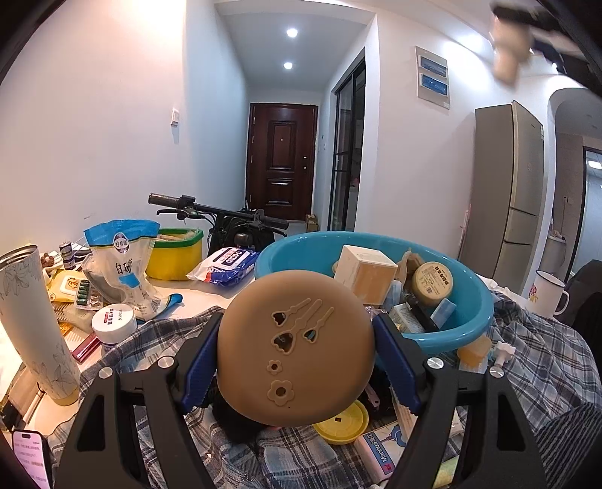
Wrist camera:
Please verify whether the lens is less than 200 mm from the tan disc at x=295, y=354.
Yes.
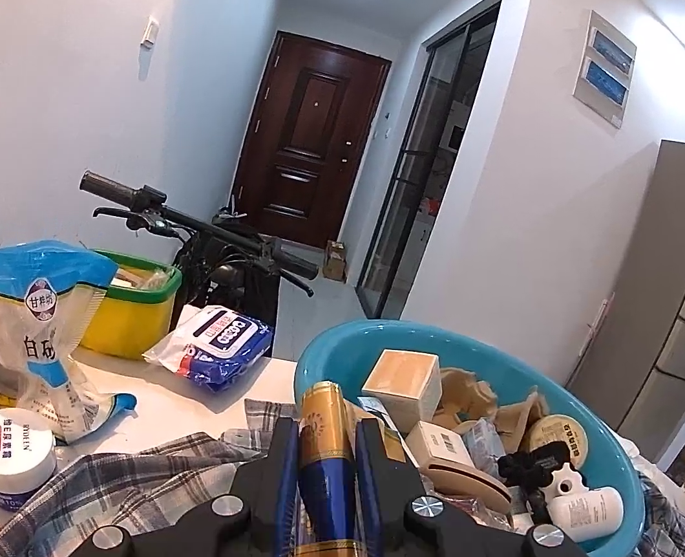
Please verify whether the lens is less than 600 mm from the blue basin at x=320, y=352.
Yes.
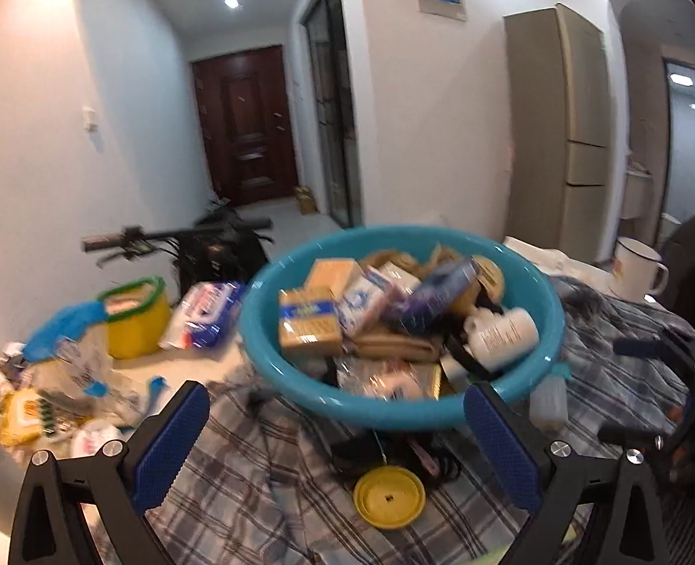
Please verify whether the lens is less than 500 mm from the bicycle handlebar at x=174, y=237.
No.
